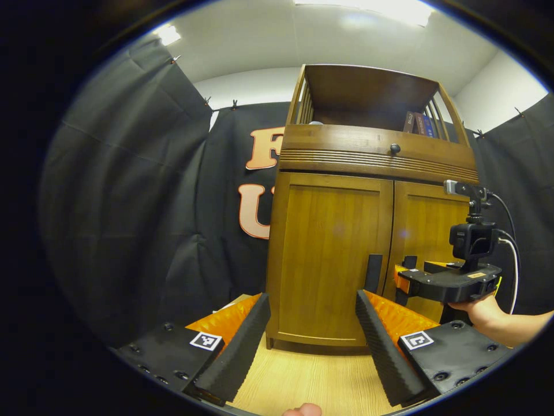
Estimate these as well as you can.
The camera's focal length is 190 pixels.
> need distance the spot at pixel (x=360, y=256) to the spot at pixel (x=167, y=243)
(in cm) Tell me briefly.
approx 89.6 cm
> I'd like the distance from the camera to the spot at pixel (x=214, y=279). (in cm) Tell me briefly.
It's about 99.2 cm away.
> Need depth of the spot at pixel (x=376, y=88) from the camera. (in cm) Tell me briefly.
Somewhere near 56.3 cm.
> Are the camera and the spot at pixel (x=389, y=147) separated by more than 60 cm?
nope
